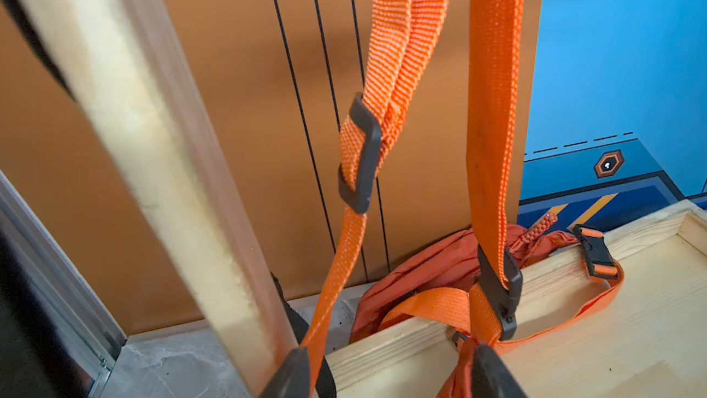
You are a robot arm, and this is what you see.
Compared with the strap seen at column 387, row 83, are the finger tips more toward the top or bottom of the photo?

Bottom.

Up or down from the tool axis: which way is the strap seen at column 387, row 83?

Up.

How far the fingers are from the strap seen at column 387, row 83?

Approximately 2.8 inches.

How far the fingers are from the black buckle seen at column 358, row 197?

Approximately 1.7 inches.

